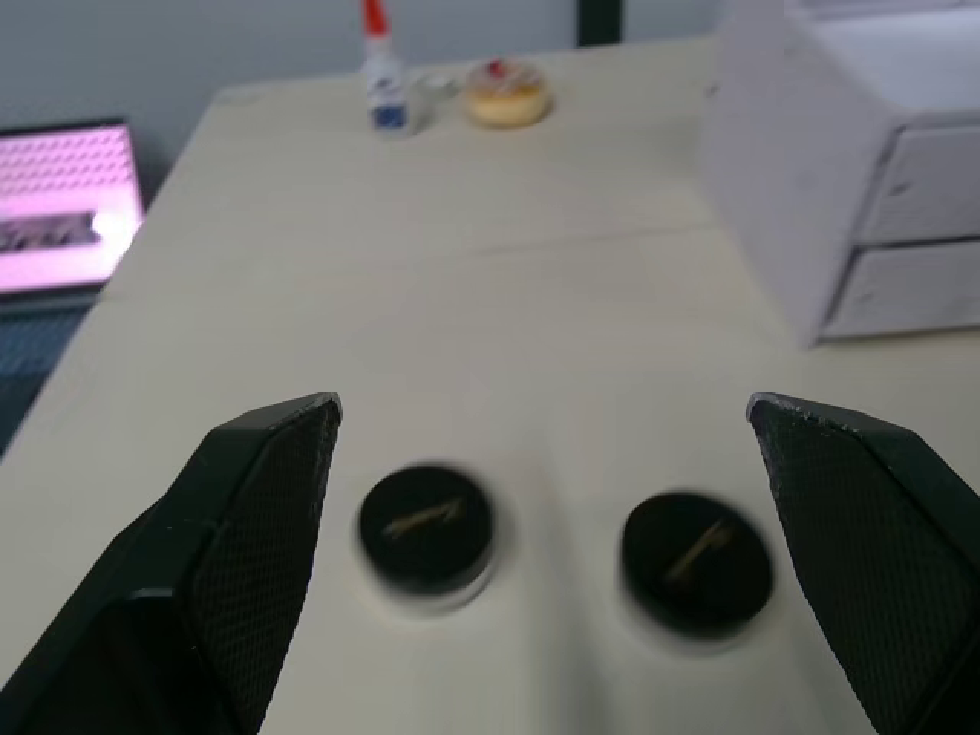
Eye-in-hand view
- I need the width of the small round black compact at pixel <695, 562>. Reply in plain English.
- Just about 5.0 cm.
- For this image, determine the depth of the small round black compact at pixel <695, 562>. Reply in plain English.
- The small round black compact at pixel <695, 562> sits about 20.1 cm away.
